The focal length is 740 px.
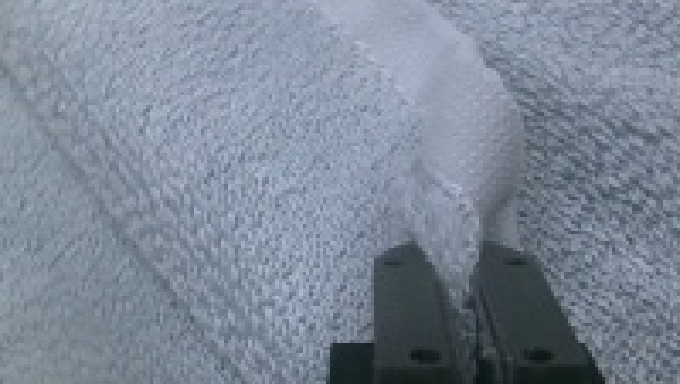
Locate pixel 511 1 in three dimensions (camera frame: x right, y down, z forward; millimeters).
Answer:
(36, -40, 158)

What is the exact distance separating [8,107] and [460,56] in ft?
0.371

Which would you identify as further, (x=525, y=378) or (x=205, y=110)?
(x=205, y=110)

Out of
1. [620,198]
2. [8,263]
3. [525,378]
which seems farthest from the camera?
[8,263]

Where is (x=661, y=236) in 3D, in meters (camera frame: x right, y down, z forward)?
(0.050, 0.007, 0.112)

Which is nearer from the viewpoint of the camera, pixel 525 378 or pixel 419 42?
pixel 525 378

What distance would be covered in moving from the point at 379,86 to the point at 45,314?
8.0 cm

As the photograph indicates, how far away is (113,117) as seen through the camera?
0.550 ft

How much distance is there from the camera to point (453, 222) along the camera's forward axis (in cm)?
11.1

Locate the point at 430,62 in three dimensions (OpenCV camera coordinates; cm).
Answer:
(1.8, -2.5, 14.5)

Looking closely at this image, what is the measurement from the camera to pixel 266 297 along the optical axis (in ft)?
0.415

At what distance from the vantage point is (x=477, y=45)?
146 millimetres

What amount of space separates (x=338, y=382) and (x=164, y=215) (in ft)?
0.244

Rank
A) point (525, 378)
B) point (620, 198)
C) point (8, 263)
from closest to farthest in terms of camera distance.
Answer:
point (525, 378) < point (620, 198) < point (8, 263)

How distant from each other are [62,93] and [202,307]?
73mm

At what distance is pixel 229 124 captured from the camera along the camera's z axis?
15.6 centimetres

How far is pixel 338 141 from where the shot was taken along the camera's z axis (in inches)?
5.69

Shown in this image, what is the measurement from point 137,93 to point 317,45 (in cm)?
4.1

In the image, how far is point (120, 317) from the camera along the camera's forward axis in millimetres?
141

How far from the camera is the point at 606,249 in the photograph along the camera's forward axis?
114mm

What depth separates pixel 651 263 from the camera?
109mm

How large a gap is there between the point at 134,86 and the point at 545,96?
0.296 feet

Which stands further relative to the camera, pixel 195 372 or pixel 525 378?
pixel 195 372
